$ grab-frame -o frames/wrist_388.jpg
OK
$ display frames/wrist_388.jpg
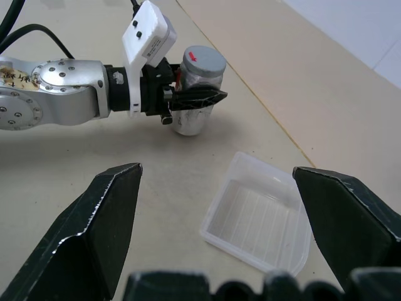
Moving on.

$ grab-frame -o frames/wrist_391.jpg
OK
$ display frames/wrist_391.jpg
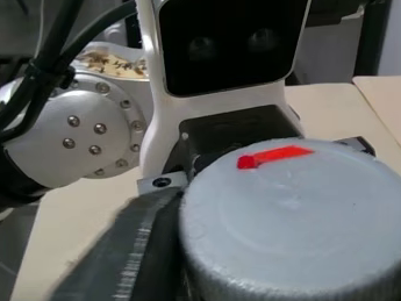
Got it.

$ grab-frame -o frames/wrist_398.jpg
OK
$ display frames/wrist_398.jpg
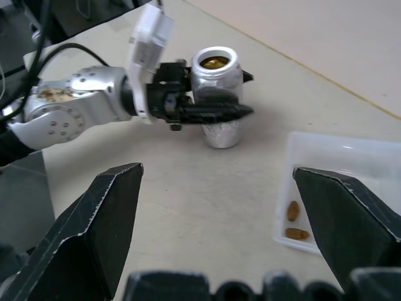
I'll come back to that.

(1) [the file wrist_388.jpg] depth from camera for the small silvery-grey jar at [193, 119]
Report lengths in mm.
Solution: About 320 millimetres from the camera.
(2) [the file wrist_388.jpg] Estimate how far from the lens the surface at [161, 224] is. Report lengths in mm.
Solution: About 259 millimetres from the camera.
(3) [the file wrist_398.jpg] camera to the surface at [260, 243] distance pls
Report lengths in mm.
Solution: It's about 231 millimetres away.
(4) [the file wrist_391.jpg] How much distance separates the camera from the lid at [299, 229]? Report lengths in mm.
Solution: 80 millimetres.
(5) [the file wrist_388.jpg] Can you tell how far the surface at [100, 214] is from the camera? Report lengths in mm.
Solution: Approximately 63 millimetres.
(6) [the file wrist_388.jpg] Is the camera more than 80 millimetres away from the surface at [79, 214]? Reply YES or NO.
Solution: NO
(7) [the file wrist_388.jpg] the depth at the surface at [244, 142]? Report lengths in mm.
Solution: The depth is 361 millimetres.
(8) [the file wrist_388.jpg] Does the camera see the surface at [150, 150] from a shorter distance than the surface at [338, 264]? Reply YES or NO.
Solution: NO
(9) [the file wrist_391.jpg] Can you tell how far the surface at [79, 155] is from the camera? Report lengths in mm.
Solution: Looks like 230 millimetres.
